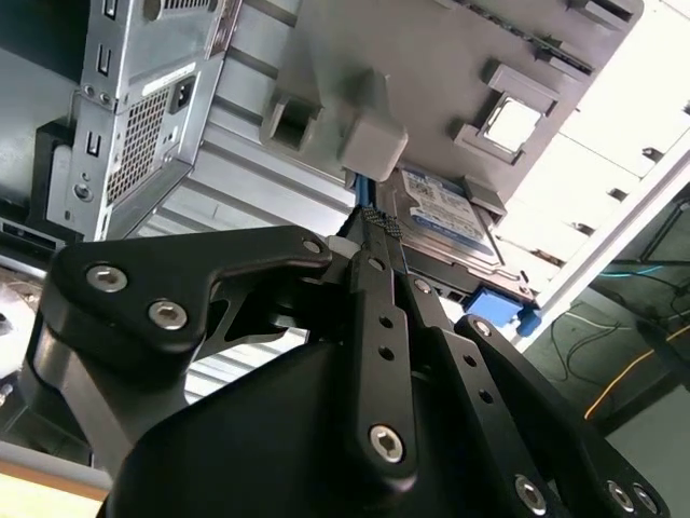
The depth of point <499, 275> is 25.0 centimeters.
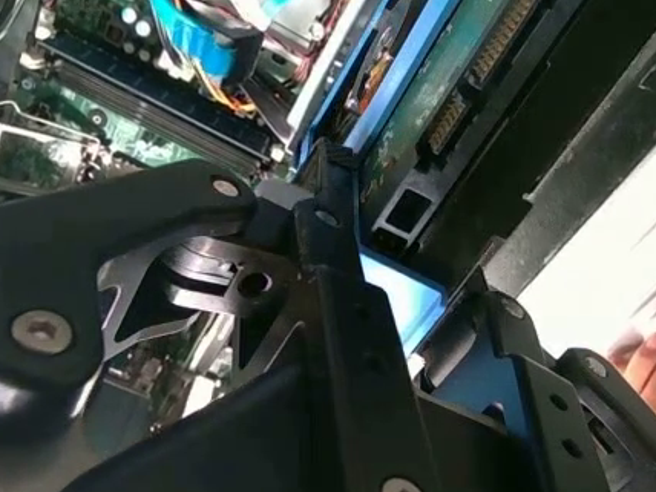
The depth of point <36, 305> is 7.1 centimeters.
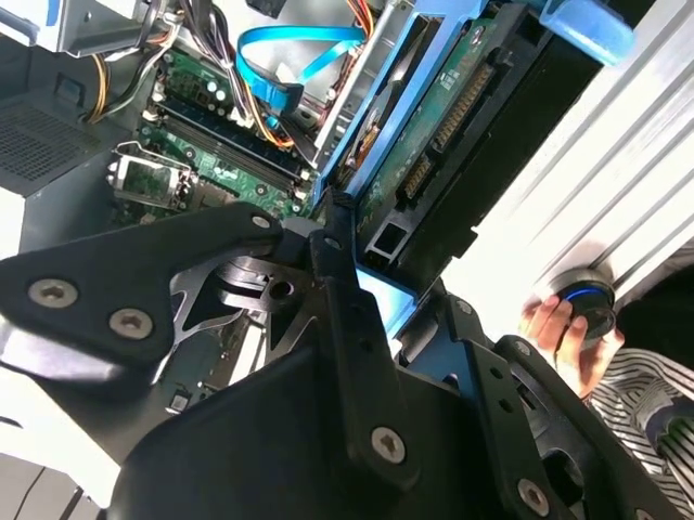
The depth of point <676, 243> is 44.7 centimeters.
